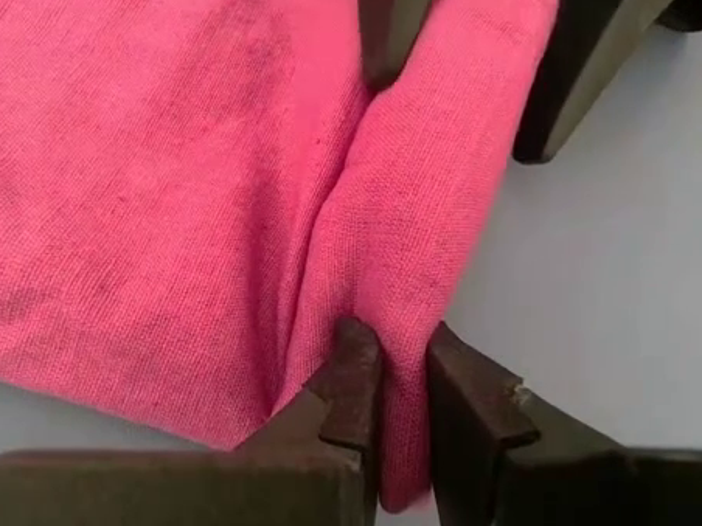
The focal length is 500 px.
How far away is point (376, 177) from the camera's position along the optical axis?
0.310 ft

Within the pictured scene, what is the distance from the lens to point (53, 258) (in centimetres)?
11.7

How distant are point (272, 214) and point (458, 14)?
0.06 m

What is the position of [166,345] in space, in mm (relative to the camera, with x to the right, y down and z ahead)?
(-42, 19, 115)

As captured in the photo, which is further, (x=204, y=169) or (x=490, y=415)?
(x=204, y=169)

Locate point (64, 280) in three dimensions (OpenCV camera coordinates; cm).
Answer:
(-6.7, 0.4, 11.6)

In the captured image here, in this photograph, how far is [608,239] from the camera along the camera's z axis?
143 mm

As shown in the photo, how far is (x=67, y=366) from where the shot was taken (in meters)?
0.11

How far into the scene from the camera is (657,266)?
0.471ft

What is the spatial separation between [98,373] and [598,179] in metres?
0.14

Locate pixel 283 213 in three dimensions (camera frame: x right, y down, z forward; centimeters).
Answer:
(-1.7, -1.2, 12.4)

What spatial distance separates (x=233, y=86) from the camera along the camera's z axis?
0.14 metres

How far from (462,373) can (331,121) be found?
69 millimetres

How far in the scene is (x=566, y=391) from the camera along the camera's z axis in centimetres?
13.1

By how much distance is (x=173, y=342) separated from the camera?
115 millimetres

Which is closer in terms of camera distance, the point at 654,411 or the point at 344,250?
the point at 344,250

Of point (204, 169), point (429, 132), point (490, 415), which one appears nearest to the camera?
point (490, 415)

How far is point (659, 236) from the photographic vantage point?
14.6 centimetres

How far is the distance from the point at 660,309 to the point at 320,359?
10.2cm

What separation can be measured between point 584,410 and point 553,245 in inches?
1.76

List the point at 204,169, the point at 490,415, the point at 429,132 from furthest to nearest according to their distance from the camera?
the point at 204,169
the point at 429,132
the point at 490,415
